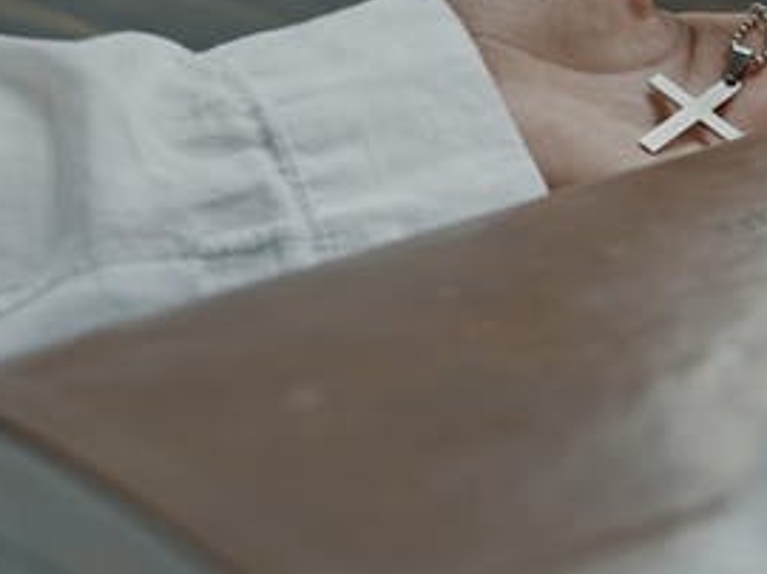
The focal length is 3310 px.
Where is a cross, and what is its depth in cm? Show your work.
Pixel: (691, 112)
Edge pixels: (640, 140), (740, 89)
Apparent span = sqrt((740 - 640)**2 + (140 - 89)**2) = 112 px
True span ~ 3.0 cm
Depth = focal length * true span / apparent span = 3310 * 3.0 / 112 = 88.7 cm
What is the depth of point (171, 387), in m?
0.635
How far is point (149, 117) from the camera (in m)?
0.782
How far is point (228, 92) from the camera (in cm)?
79.4
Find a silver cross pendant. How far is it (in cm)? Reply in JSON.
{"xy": [720, 92], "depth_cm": 91.0}
